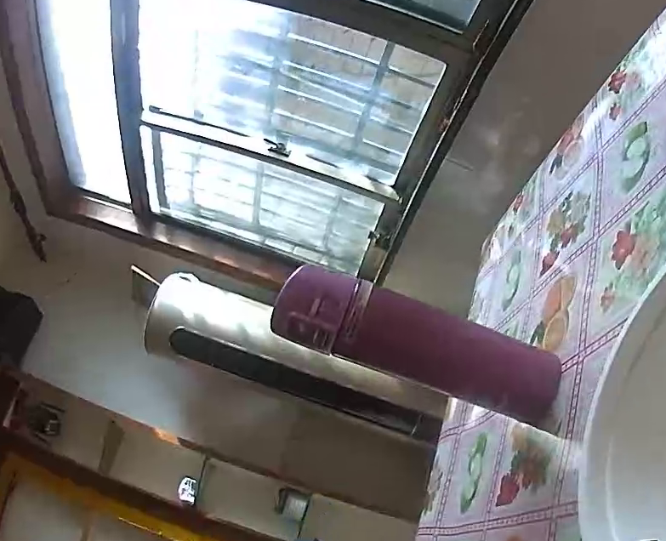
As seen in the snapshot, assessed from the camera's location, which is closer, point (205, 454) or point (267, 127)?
point (267, 127)

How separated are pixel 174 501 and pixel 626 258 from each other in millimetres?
2165

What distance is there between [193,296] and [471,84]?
4.619ft

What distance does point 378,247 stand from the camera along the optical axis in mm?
2033

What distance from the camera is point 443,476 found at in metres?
0.543

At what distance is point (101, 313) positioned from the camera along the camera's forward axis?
2.463m

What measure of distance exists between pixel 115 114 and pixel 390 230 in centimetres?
127.6

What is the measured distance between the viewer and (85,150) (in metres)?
2.246

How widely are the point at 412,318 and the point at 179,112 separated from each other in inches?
71.78

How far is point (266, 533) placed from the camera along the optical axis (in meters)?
2.009

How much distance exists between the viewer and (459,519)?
44.7cm

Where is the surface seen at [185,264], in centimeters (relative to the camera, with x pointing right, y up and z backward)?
(-70.5, 5.5, -245.0)

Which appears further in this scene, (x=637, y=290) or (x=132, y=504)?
(x=132, y=504)

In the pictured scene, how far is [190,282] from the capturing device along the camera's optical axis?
7.303 feet

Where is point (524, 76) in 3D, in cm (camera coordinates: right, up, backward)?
(43.2, 50.7, -118.7)

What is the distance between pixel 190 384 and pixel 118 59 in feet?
4.722

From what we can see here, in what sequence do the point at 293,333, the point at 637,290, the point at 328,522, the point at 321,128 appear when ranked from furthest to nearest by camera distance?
the point at 328,522, the point at 321,128, the point at 293,333, the point at 637,290

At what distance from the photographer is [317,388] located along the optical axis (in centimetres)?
209.2

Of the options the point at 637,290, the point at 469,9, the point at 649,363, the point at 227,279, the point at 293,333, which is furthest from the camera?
the point at 227,279

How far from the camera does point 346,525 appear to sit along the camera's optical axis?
2.057m

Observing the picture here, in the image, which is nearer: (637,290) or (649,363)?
(649,363)

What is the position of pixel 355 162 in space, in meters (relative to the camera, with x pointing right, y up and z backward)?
(0.066, 0.398, -1.915)

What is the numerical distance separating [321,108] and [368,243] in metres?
0.596
